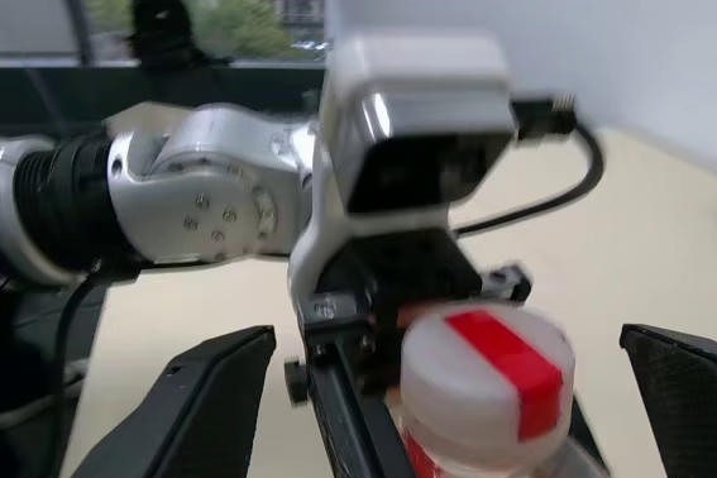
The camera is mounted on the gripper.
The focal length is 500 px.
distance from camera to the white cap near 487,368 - 10 centimeters
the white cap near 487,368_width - 3 centimeters
